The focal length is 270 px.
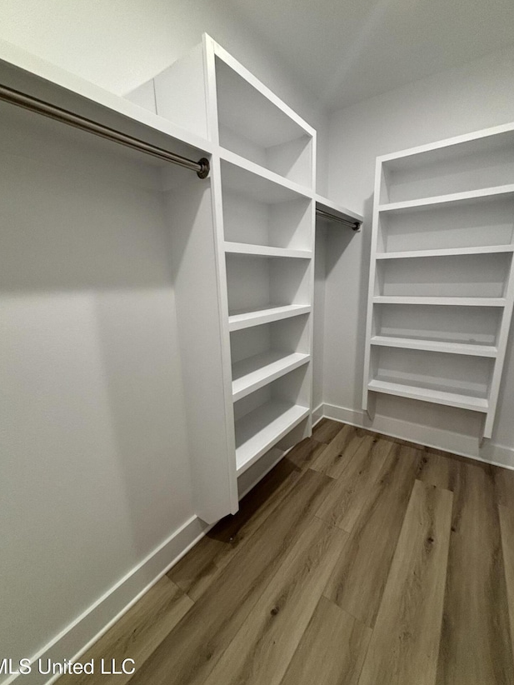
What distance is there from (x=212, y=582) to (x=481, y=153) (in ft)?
9.49

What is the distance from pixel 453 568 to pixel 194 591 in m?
1.22

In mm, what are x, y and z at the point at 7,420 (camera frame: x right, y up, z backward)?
(-741, -231, -799)

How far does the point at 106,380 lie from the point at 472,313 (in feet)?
7.52

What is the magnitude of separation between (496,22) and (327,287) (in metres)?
1.71

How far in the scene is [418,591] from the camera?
3.92ft

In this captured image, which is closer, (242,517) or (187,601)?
(187,601)

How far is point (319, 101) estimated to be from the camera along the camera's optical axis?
2.10 metres

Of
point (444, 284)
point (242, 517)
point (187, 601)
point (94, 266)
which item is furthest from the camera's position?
point (444, 284)

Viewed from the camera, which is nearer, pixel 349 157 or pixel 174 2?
pixel 174 2

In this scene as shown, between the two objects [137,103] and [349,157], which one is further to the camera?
[349,157]

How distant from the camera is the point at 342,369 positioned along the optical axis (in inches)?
100

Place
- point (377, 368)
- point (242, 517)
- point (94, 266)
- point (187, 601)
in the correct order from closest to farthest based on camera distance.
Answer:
1. point (94, 266)
2. point (187, 601)
3. point (242, 517)
4. point (377, 368)

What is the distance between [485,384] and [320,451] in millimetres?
1292

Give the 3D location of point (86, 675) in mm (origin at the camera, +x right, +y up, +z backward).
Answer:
(-615, -1199, -969)

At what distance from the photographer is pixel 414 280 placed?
6.83 feet

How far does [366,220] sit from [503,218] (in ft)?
2.84

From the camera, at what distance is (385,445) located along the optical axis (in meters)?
2.24

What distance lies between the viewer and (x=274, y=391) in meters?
1.91

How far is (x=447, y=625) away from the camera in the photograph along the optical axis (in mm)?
1076

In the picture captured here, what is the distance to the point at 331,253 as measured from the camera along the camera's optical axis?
2.43 m

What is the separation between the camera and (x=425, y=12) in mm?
1389

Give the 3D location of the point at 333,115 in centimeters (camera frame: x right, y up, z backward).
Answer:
(63, 187, -225)
